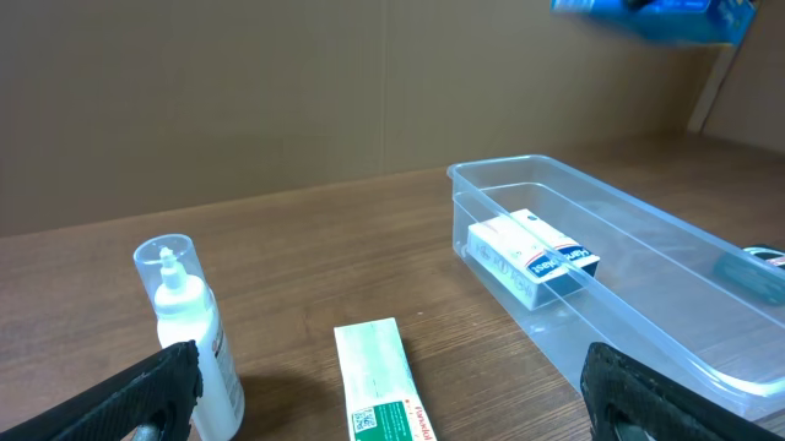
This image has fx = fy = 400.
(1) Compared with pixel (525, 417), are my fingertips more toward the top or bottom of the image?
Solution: Top
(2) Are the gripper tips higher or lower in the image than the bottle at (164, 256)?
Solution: Lower
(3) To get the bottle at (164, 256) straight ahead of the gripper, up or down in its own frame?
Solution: Down
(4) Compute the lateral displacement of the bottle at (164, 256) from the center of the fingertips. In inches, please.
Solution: Left 4.7in
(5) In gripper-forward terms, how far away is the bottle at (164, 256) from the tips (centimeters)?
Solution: 10.7cm
